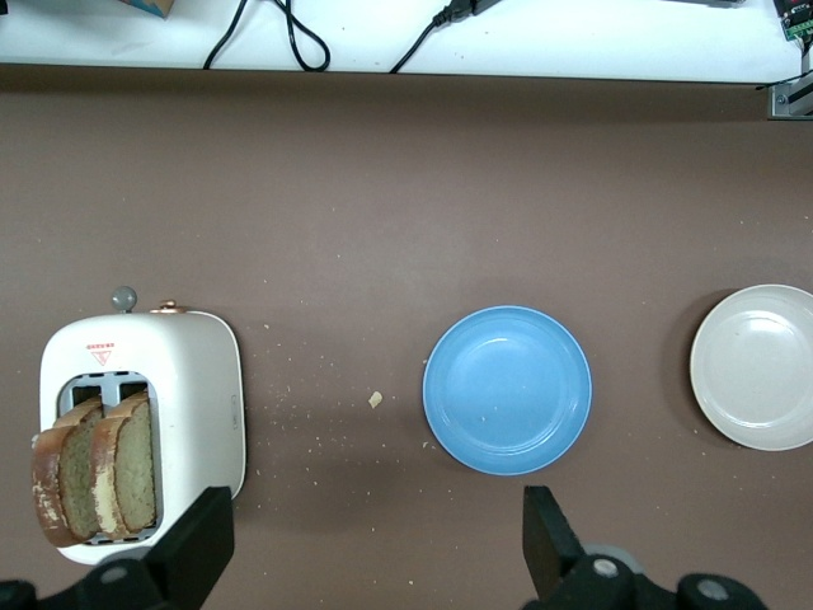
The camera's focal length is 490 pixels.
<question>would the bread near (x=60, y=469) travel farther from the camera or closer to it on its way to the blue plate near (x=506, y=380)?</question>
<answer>Farther</answer>
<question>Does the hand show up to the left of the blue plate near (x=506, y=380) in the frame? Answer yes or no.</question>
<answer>Yes</answer>
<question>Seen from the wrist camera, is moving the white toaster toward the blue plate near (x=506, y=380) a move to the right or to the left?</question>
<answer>Right</answer>
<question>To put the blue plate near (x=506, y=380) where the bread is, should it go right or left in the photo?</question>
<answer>Left</answer>
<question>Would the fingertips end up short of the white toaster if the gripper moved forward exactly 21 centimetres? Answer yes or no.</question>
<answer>Yes</answer>
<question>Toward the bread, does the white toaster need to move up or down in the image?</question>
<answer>Down</answer>
